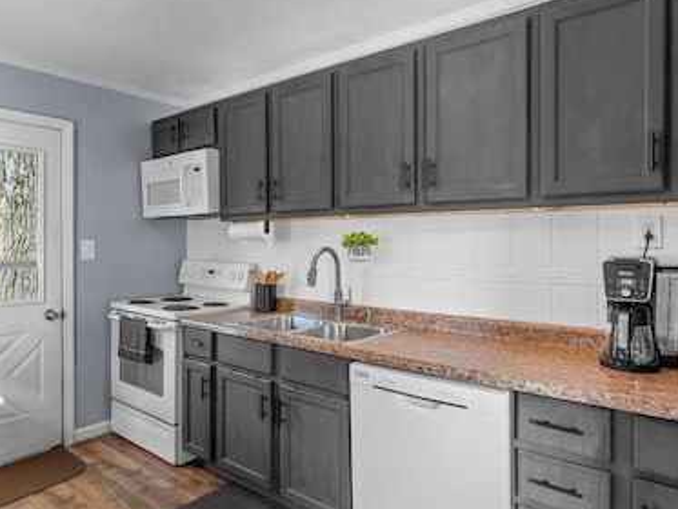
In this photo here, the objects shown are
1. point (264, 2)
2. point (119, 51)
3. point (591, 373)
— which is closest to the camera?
point (591, 373)

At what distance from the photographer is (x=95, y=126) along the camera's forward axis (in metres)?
3.23

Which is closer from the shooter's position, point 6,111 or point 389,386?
point 389,386

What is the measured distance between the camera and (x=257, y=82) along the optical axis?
10.9 feet

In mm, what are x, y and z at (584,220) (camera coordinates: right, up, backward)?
(1022, 143, -2148)

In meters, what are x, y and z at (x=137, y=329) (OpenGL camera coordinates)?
(-1.27, -0.47, -3.00)

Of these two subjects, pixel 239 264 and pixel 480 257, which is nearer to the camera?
pixel 480 257

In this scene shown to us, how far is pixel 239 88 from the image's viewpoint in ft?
11.3

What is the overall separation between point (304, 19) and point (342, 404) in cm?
185

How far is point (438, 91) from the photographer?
2.15 metres

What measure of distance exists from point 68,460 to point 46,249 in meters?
1.30

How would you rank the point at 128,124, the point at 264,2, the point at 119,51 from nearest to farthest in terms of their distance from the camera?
the point at 264,2, the point at 119,51, the point at 128,124

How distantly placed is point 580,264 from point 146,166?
9.09 ft

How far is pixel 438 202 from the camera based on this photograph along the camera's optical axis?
217cm

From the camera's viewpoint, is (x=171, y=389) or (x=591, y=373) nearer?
(x=591, y=373)

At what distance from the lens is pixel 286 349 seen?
235 cm

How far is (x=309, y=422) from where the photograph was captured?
7.44 feet

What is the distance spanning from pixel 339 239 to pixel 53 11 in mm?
1868

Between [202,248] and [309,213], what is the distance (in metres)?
1.43

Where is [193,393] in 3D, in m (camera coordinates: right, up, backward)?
(-0.84, -0.80, -2.79)

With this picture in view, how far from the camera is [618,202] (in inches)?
70.3

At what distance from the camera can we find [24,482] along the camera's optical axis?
2.63m

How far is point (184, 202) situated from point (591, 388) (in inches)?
97.4
